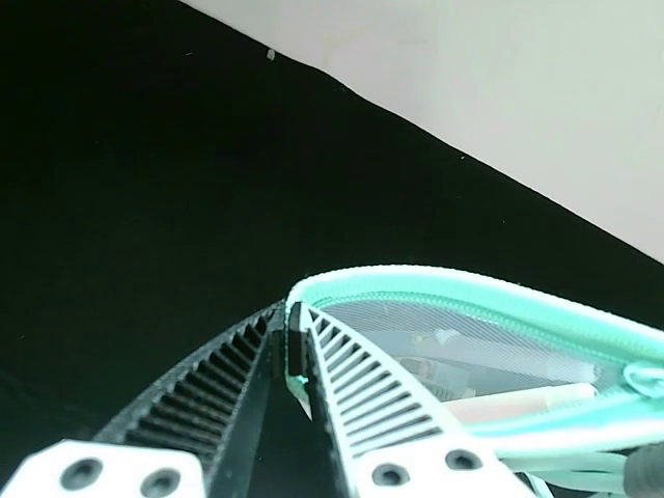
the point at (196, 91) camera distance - 252mm.
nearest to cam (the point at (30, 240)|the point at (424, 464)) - The point at (424, 464).
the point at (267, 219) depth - 255mm.
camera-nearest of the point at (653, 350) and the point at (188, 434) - The point at (188, 434).
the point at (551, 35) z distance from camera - 296mm.
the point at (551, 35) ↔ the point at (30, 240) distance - 321mm.
